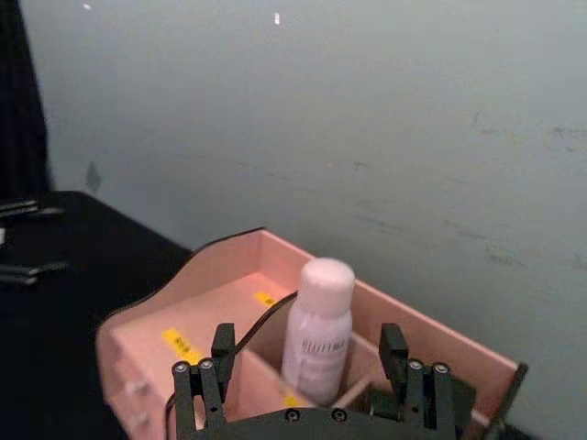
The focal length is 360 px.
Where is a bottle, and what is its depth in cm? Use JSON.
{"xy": [318, 330], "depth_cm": 23.0}
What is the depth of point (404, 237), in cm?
39.0
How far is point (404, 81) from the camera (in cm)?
34.5
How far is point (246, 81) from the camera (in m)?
0.46
